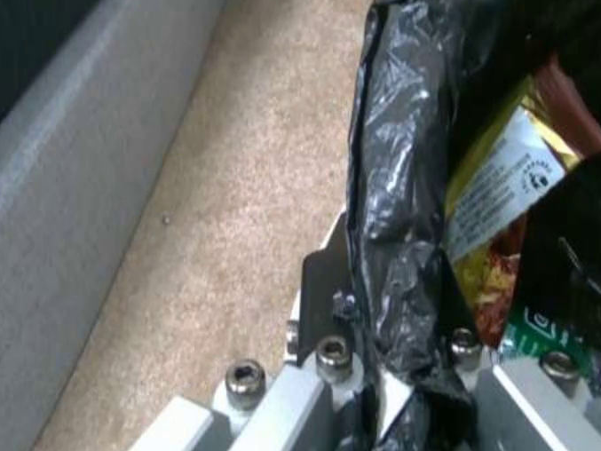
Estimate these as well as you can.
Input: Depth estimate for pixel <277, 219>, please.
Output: 542 millimetres
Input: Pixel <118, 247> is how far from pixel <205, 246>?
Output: 104 millimetres
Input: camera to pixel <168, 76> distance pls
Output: 581 millimetres
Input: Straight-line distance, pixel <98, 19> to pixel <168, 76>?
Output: 136 millimetres
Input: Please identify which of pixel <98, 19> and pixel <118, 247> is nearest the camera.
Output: pixel <98, 19>
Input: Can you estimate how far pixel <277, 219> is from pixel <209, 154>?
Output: 137 millimetres
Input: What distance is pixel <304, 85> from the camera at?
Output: 649 millimetres
